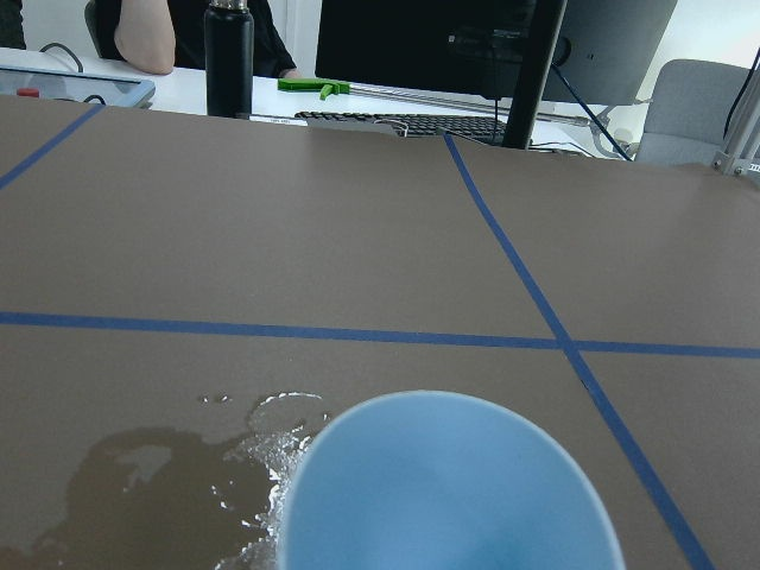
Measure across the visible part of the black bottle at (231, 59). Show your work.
Real span: about 6.8 cm
Endpoints: (206, 59), (252, 59)
Apparent span = 252 - 206 = 46 px
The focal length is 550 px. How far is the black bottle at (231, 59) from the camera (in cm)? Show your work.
Depth = focal length * real span / apparent span = 550 * 6.8 / 46 = 81.3 cm
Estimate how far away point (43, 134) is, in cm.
51.7
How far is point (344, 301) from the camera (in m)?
0.350
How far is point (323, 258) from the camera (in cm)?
39.3
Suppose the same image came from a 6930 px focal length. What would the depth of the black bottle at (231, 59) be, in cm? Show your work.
Depth = focal length * real span / apparent span = 6930 * 6.8 / 46 = 1024.4 cm
